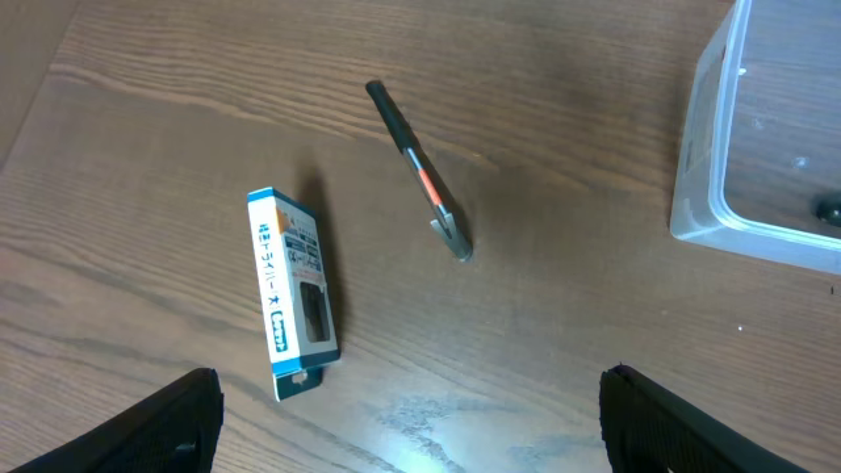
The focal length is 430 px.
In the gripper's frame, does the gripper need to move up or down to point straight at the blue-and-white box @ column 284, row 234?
down
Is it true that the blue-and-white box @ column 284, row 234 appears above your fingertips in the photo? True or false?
true
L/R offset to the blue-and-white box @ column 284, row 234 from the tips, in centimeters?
left 10.0 centimeters
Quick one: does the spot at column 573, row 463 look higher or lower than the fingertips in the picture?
lower
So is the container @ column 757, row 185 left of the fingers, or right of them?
right
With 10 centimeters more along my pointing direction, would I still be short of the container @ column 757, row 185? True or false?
true
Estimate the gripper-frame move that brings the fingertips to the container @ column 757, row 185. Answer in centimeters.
right 26.3 centimeters / down 3.8 centimeters / forward 24.7 centimeters
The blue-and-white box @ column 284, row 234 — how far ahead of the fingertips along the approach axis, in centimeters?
20.7 centimeters
